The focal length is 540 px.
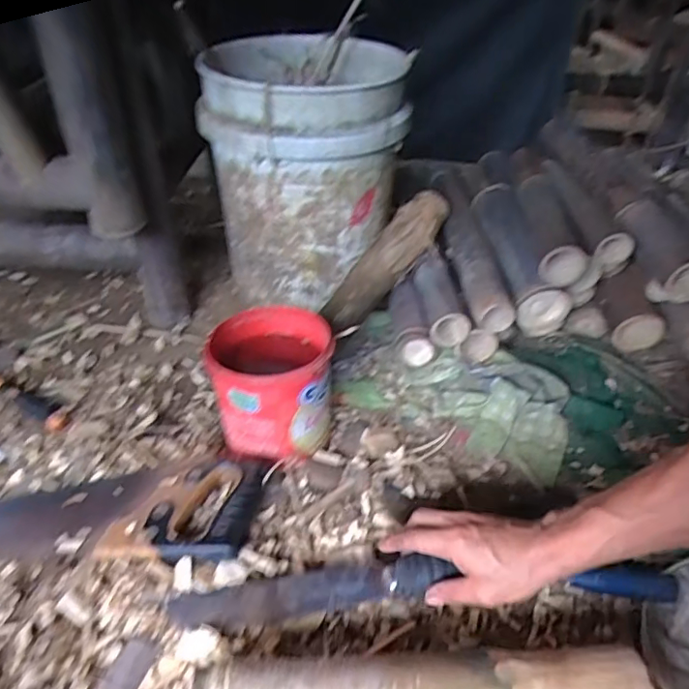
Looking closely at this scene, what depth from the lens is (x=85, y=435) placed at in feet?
2.21

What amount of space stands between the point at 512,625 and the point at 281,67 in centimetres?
80.6

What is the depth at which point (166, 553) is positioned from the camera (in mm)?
520

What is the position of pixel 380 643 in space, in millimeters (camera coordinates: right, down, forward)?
(33, 275, 498)

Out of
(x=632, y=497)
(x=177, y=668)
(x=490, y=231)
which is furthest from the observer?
(x=490, y=231)

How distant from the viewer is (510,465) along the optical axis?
2.208 ft

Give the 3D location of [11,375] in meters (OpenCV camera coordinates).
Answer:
(-0.494, 0.047, 0.803)

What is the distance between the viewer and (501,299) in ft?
2.33

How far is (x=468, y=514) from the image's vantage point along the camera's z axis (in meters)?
0.48

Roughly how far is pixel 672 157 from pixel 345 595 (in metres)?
1.20

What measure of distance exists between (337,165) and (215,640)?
55.9 centimetres

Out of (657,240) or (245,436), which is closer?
(245,436)

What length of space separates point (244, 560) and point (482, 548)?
239 millimetres

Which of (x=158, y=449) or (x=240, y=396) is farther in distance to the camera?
(x=158, y=449)

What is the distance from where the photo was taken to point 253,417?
59.5 centimetres

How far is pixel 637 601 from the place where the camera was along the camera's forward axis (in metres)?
0.54

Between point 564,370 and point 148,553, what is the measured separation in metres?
0.60

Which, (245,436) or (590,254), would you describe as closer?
(245,436)

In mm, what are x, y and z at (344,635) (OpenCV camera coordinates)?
(0, 272, 507)

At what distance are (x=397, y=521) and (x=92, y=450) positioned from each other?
1.205ft

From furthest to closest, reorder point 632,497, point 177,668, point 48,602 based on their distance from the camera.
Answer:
point 48,602 > point 177,668 > point 632,497

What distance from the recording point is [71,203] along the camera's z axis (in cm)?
67.0

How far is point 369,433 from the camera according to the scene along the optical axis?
68.9 centimetres
